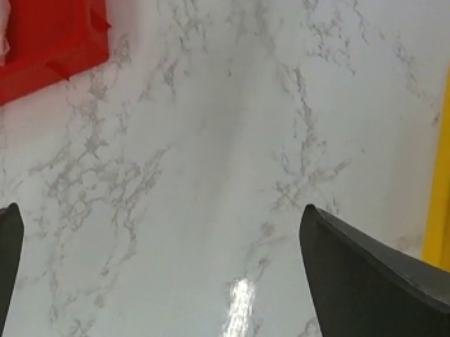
> teleop check: sideways distance from claw to the yellow tray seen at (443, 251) (m)? Number only. Use signs: + is right.
0.194
